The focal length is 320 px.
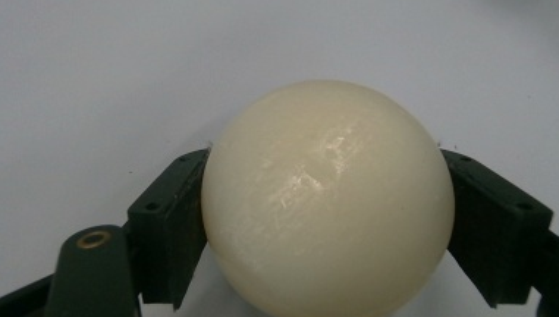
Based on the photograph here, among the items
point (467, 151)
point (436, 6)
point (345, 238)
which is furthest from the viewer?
point (436, 6)

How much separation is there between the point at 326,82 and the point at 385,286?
4.8 centimetres

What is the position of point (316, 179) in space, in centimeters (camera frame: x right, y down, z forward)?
(0.8, 0.4, 6.5)

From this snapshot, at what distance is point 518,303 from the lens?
69mm

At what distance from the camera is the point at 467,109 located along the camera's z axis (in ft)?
0.439

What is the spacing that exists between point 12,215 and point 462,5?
0.218 m

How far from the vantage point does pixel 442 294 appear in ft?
0.352

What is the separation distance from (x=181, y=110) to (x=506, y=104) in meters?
0.140

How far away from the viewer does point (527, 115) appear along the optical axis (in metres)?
0.132

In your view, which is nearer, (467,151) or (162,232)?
(162,232)

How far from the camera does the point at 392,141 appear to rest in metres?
0.069

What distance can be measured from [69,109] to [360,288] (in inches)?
5.35

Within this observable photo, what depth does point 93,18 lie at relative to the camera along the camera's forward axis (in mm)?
154

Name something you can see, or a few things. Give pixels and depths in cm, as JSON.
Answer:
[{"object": "cream ball", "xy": [327, 201], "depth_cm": 6.4}]

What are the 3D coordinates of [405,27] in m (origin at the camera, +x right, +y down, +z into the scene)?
(0.061, -0.063, 0.151)

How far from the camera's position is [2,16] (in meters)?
0.155

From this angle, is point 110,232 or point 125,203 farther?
point 125,203

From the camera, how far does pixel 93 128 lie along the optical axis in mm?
132
